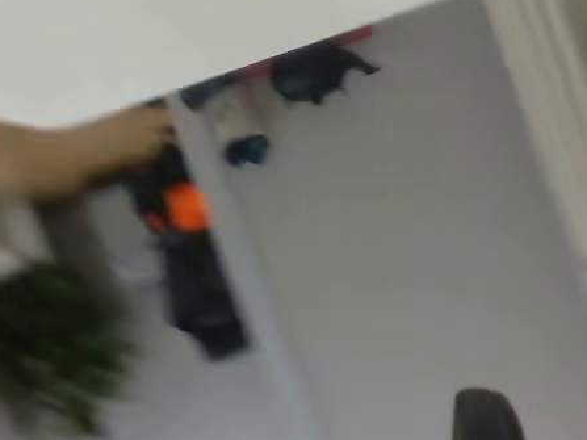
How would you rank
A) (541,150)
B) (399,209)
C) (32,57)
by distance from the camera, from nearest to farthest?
(32,57), (541,150), (399,209)

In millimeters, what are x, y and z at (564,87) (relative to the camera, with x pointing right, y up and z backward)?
(377, 185, -1120)

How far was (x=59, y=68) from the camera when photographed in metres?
0.533

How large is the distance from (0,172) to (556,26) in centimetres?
194.5

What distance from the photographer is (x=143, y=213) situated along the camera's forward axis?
3.270m

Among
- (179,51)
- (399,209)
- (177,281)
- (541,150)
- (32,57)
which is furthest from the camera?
(177,281)

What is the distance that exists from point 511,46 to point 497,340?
554 millimetres

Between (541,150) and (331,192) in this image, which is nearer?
(541,150)

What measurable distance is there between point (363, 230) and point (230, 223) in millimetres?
252

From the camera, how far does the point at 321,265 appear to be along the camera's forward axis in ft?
4.952

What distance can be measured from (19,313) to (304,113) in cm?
262.1

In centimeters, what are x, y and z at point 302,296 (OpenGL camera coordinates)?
(1.7, -14.5, -151.8)

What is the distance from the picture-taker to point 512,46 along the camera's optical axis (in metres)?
1.186

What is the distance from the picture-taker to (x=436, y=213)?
1469mm

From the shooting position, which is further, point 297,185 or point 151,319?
point 151,319

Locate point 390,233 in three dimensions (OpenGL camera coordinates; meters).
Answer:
(0.180, -0.024, -1.484)

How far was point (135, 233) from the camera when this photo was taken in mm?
3688

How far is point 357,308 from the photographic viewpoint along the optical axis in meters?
1.502

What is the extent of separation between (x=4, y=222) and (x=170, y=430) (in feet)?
4.537

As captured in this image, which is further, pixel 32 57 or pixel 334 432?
pixel 334 432

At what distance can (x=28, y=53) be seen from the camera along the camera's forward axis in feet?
1.610

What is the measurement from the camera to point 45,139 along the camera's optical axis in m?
2.427

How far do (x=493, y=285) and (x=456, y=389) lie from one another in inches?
8.20
